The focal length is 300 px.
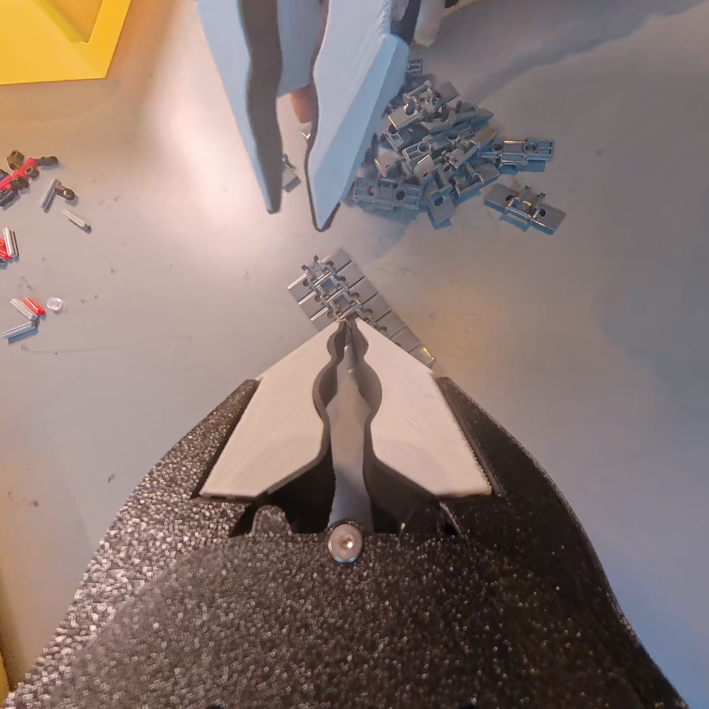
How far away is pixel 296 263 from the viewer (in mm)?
173

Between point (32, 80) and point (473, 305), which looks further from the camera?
point (32, 80)

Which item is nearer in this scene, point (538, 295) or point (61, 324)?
point (538, 295)

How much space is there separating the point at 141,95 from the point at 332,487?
0.304 m

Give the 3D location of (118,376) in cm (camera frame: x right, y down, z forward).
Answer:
(-14.2, 1.3, 17.9)

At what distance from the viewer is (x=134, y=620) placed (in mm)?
43

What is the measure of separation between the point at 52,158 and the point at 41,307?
115 mm

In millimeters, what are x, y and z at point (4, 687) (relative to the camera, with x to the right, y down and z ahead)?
(-176, 167, 150)

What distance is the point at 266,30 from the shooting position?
100mm

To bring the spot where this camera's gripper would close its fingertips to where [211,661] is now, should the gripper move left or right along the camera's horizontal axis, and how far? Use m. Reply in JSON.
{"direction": "left", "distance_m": 0.019}

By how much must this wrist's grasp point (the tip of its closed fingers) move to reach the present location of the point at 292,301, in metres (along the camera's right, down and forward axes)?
(-0.035, -0.016, 0.017)

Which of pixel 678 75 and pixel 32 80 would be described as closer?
pixel 678 75

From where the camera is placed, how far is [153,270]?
189mm

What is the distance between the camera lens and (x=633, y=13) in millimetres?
164

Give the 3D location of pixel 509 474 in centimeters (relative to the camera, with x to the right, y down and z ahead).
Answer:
(3.5, 2.7, 6.8)

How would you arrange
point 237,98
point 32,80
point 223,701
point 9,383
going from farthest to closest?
point 32,80 → point 9,383 → point 237,98 → point 223,701

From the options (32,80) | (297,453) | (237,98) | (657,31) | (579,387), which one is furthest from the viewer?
(32,80)

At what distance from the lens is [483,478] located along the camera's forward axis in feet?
0.221

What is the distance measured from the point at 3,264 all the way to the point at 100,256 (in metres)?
0.080

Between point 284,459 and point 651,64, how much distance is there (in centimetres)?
26.4

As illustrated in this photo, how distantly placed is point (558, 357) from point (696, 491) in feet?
0.237

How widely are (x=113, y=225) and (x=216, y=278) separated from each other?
0.303 feet

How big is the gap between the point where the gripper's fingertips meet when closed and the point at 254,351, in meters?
0.060

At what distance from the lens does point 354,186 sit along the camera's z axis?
0.571ft

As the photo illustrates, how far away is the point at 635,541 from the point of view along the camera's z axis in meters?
0.122

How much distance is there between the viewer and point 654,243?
142 mm

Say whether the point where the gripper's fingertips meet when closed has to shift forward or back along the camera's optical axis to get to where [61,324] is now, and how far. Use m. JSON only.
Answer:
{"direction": "forward", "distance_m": 0.041}
